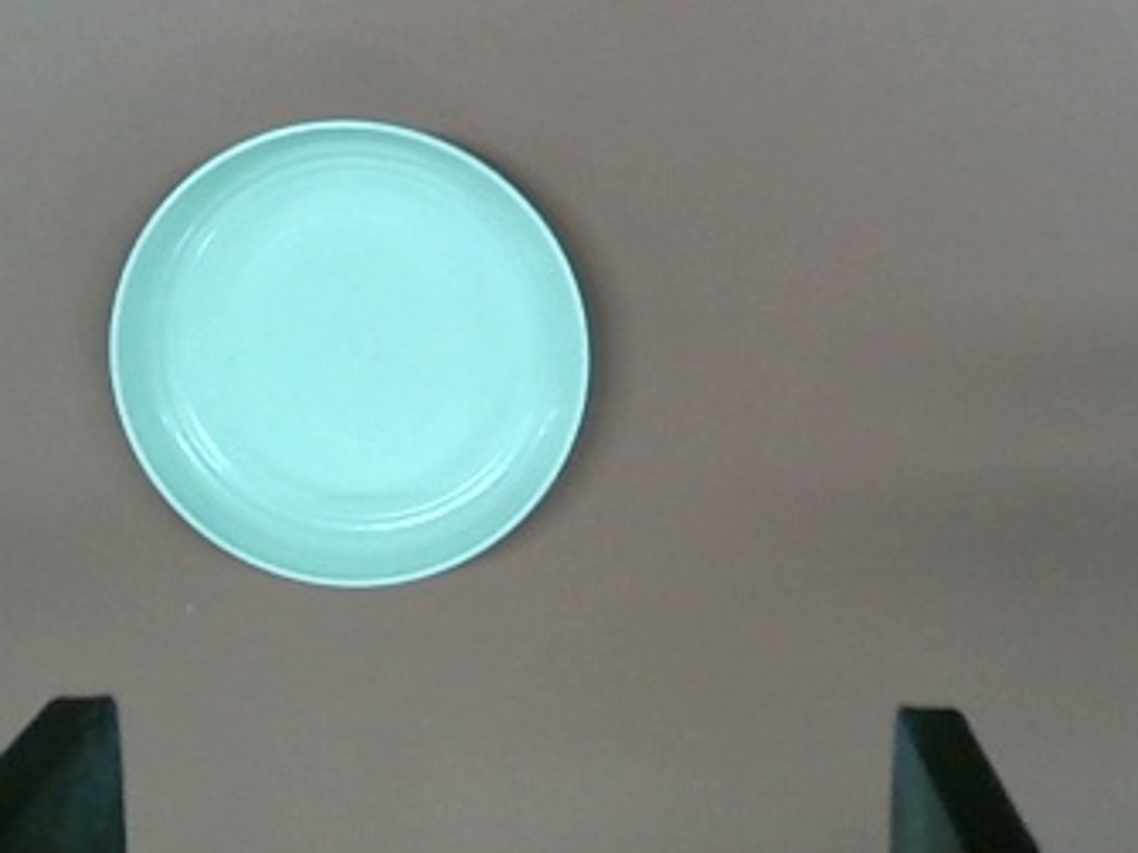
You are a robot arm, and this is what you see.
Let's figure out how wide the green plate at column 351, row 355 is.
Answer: 0.199m
